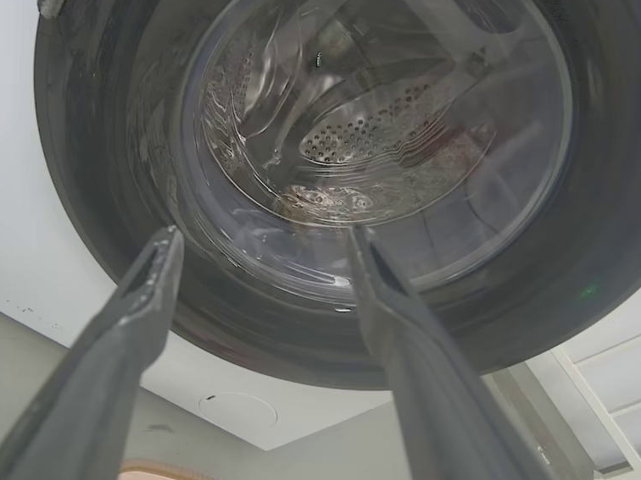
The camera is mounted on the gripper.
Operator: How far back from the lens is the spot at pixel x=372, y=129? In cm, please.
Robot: 38.3 cm.
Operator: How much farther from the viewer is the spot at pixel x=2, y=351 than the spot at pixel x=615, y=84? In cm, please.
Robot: 20.5 cm.
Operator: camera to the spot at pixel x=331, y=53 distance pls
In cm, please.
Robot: 33.3 cm.
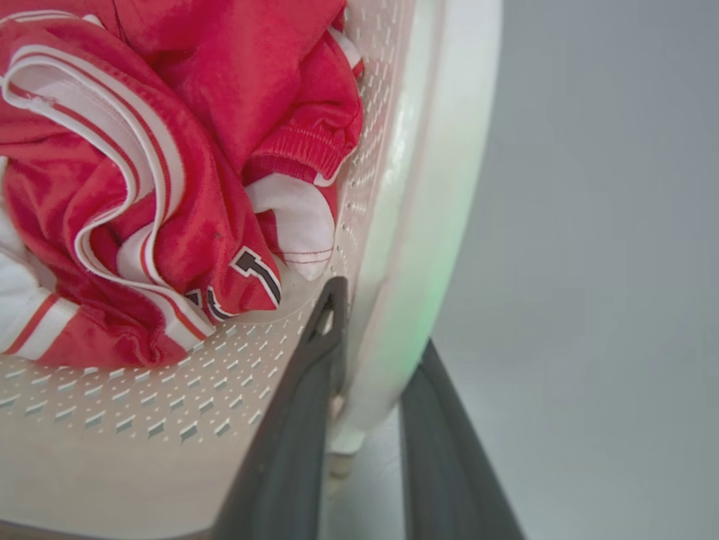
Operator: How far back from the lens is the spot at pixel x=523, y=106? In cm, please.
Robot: 22.3 cm.
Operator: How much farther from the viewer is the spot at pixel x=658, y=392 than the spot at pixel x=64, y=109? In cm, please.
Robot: 9.4 cm.
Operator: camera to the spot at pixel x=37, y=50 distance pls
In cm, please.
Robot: 13.8 cm.
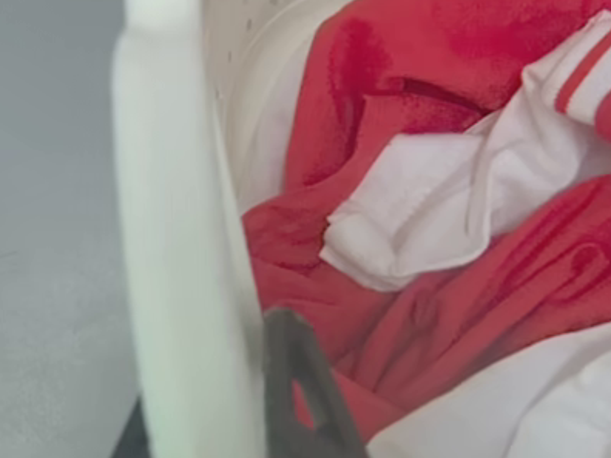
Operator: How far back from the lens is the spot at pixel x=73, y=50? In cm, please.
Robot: 43.3 cm.
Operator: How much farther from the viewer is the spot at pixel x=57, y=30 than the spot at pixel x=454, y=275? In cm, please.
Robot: 22.3 cm.
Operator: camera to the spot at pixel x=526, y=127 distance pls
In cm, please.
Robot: 21.2 cm.
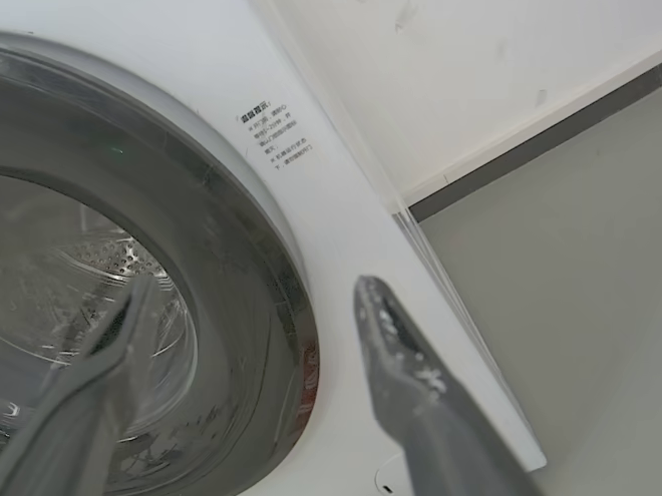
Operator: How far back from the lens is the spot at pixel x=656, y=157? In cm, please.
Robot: 84.6 cm.
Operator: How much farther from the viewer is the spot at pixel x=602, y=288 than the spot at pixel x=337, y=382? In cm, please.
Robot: 26.1 cm.
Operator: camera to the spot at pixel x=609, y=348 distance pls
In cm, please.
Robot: 65.2 cm.
